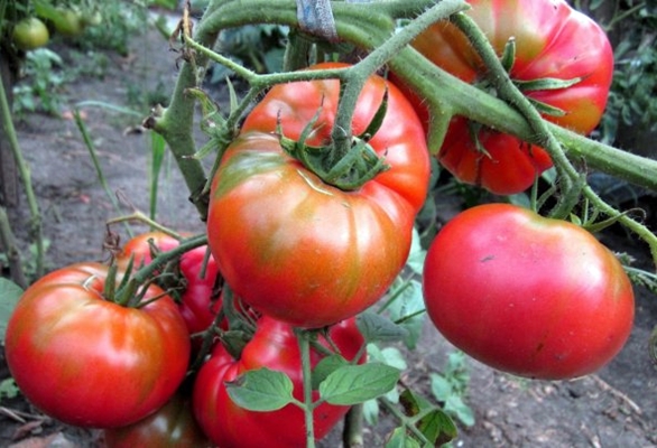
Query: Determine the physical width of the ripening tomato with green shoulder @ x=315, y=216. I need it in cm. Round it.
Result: About 10 centimeters
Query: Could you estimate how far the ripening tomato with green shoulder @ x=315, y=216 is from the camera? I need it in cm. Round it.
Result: About 40 centimeters
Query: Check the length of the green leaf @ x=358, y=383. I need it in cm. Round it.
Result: About 4 centimeters
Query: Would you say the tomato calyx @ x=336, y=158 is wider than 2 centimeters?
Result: Yes
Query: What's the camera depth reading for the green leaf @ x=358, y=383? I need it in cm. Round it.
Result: About 46 centimeters
